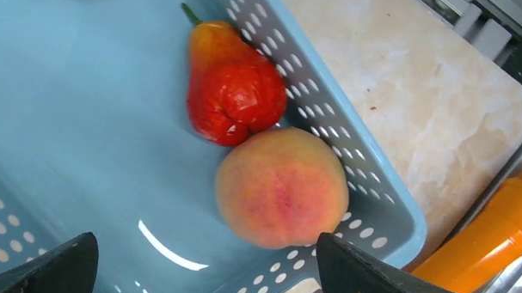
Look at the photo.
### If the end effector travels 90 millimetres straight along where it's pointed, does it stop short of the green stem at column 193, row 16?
yes

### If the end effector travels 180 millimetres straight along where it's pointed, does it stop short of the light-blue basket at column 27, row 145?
no

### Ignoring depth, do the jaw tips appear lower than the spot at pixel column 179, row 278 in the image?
No.

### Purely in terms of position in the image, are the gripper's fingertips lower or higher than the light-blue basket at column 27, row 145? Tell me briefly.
The gripper's fingertips are lower in the image.

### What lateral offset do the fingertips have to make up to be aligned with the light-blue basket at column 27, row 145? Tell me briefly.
From here, 128 millimetres left.

